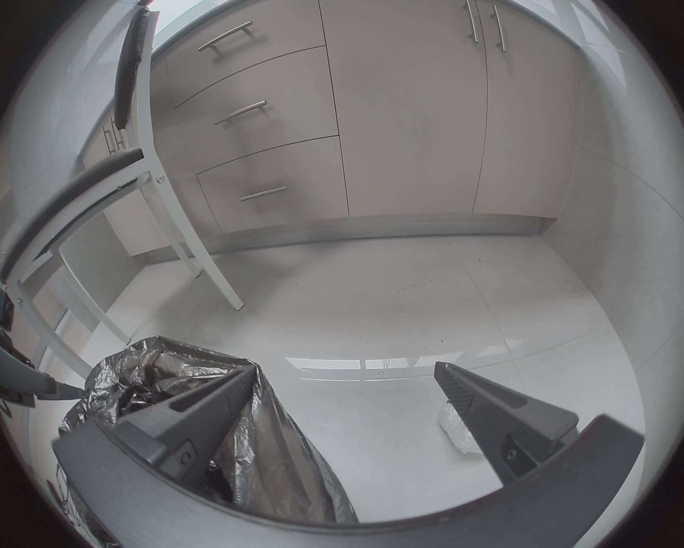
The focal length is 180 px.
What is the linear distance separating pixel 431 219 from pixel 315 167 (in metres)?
0.398

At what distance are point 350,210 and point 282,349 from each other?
0.399 metres

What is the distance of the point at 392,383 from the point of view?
282 mm

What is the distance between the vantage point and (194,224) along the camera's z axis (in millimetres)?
556

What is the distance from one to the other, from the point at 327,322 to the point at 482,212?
55.6 centimetres

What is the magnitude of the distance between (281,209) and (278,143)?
0.188 m

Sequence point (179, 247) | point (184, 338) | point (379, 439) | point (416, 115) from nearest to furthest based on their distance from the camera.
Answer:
point (379, 439), point (416, 115), point (184, 338), point (179, 247)

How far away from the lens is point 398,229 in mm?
601

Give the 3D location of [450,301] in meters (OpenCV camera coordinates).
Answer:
(0.252, 0.065, 0.390)

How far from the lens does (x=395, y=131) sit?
361 millimetres

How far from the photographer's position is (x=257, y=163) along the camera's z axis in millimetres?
425

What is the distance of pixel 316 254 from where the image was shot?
60.0 cm

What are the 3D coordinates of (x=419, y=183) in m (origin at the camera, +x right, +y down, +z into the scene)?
(0.205, -0.240, 0.440)

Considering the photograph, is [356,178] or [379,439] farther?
[356,178]

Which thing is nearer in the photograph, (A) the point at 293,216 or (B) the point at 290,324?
(B) the point at 290,324

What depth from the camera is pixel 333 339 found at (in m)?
0.363

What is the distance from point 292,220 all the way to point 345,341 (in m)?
0.385

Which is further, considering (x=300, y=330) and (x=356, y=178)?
(x=356, y=178)

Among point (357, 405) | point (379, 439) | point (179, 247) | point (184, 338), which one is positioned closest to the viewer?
point (379, 439)

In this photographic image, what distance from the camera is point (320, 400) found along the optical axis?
0.905 ft

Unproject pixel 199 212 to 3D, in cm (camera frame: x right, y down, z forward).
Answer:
(-50.1, -21.1, 52.5)

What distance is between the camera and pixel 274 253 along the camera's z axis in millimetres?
645

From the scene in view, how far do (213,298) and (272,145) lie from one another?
47.6cm
